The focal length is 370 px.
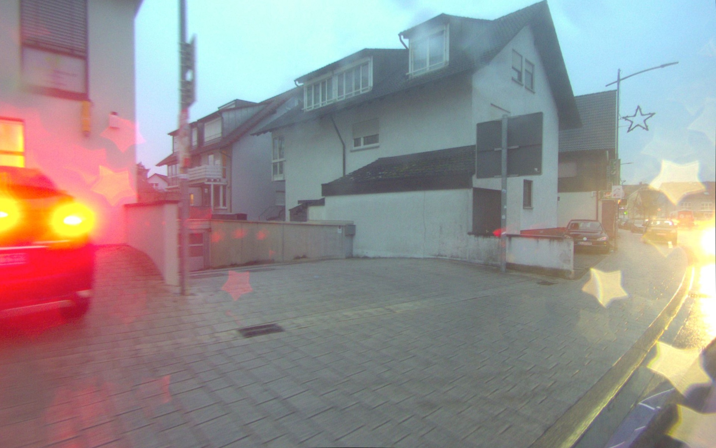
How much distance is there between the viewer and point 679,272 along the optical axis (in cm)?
1088

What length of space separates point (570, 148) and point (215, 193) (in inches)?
1067

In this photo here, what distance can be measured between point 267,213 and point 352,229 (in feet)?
55.3

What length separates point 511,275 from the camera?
8.93m

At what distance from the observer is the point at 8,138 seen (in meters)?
8.29

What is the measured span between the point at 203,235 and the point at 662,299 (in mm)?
21567

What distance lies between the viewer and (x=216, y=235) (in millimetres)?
22067

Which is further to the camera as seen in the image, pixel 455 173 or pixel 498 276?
pixel 455 173

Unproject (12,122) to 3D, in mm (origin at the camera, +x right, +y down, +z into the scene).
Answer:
(-7575, -2084, 8243)

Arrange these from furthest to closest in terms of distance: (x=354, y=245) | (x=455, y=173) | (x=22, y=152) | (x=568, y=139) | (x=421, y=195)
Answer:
(x=568, y=139) > (x=354, y=245) > (x=421, y=195) > (x=455, y=173) > (x=22, y=152)

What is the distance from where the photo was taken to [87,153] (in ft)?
29.1

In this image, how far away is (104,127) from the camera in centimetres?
907

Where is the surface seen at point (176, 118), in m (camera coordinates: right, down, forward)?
(-2.61, -1.44, 5.48)

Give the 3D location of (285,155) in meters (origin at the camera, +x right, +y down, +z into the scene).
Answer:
(-4.27, -3.89, 23.23)

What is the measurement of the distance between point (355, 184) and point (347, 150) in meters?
5.56

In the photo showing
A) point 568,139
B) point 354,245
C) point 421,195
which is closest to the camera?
point 421,195

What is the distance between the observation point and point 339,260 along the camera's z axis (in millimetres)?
12099

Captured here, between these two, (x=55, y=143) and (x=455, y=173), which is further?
(x=455, y=173)

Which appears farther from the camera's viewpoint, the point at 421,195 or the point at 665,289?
the point at 421,195

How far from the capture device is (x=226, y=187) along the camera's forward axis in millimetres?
27957

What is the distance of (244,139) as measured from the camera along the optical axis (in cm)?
2786

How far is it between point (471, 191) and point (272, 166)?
632 inches

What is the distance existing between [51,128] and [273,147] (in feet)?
53.1
